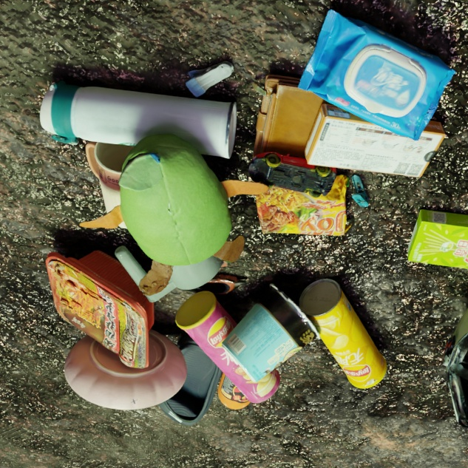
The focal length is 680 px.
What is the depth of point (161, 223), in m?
0.772
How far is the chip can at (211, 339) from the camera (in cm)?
108.9
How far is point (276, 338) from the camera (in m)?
0.967
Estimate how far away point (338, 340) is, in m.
1.047
